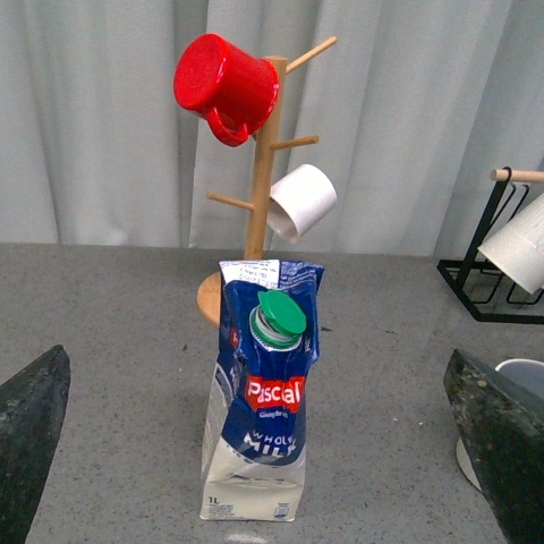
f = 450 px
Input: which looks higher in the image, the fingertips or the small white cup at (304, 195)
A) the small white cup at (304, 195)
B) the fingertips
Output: A) the small white cup at (304, 195)
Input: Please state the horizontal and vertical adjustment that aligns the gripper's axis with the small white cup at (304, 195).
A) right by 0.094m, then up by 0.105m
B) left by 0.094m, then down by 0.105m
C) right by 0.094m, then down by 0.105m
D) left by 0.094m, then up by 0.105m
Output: C) right by 0.094m, then down by 0.105m
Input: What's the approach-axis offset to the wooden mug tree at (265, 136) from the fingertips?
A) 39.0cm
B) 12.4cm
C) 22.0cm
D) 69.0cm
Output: A) 39.0cm
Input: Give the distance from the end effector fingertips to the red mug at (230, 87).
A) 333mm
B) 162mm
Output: A) 333mm
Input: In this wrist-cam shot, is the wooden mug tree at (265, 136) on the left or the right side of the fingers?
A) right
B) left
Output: A) right
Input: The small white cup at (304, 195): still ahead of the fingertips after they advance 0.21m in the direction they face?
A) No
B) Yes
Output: B) Yes
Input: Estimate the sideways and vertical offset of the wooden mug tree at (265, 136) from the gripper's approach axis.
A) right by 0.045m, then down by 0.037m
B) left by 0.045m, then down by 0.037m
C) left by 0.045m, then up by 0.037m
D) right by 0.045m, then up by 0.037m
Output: A) right by 0.045m, then down by 0.037m
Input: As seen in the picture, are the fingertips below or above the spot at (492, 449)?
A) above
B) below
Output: A) above
